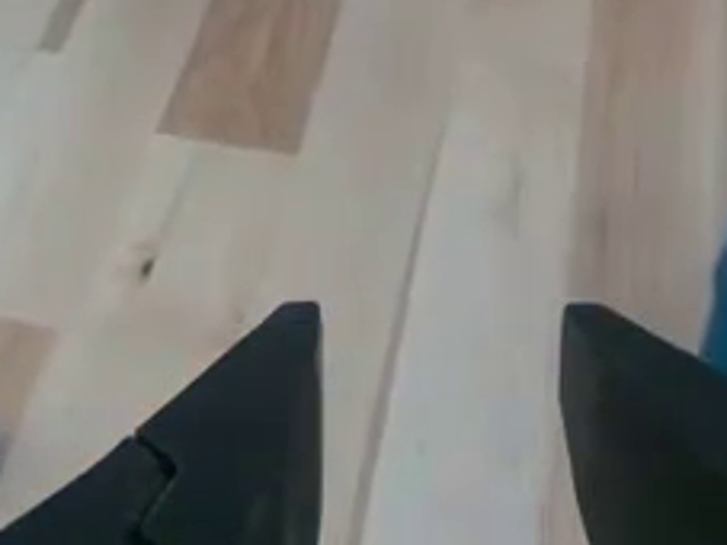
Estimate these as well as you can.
[request] Please report the distance between the lens and the point at (110, 344).
A. 29.6 centimetres
B. 50.6 centimetres
C. 86.4 centimetres
D. 147.7 centimetres
[reply] A
[request] Please report the distance between the lens and the point at (248, 193).
A. 32.4 centimetres
B. 22.0 centimetres
[reply] A
[request] Please report the distance between the lens and the point at (597, 440).
A. 9.5 centimetres
B. 5.9 centimetres
[reply] A
[request] Please report the distance between the lens and the point at (539, 318).
A. 9.3 centimetres
B. 20.5 centimetres
C. 30.4 centimetres
D. 13.8 centimetres
[reply] C
[request] Please report the distance between the lens and the point at (680, 197).
A. 32.8 centimetres
B. 80.0 centimetres
C. 21.0 centimetres
D. 51.2 centimetres
[reply] A
[request] Please report the distance between the lens and the point at (136, 466).
A. 7.2 centimetres
B. 4.5 centimetres
[reply] A
[request] Please estimate how far the point at (136, 466) lies from the point at (680, 197).
A. 28.2 centimetres
B. 14.7 centimetres
[reply] A
